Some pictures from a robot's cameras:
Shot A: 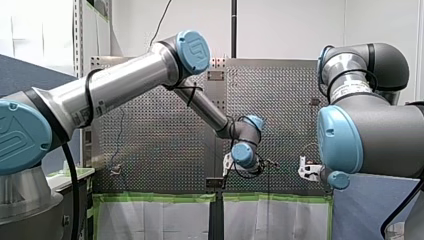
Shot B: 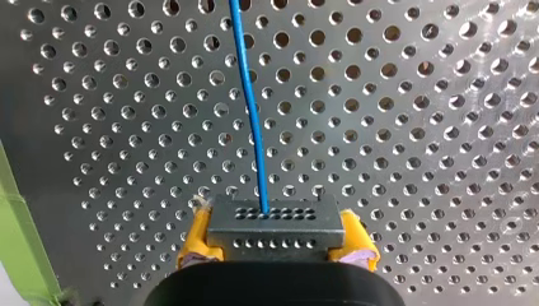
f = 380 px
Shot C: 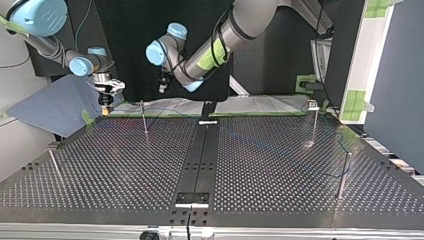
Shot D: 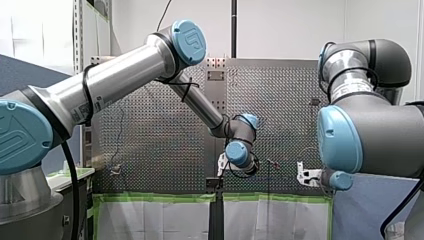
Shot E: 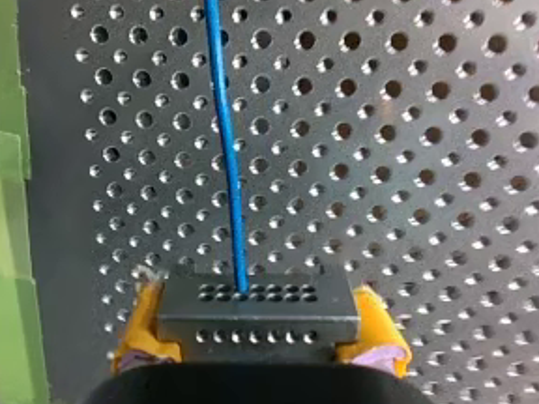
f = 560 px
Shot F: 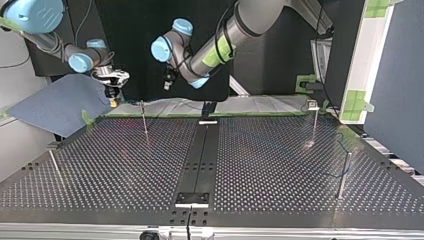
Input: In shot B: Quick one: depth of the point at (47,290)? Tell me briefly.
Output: 0.331 meters from the camera.
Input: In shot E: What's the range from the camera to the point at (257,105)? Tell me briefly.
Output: The camera is 0.271 meters from the point at (257,105).
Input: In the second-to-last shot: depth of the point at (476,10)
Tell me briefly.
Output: Looks like 0.240 meters.
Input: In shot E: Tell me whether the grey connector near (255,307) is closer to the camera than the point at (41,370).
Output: Yes.
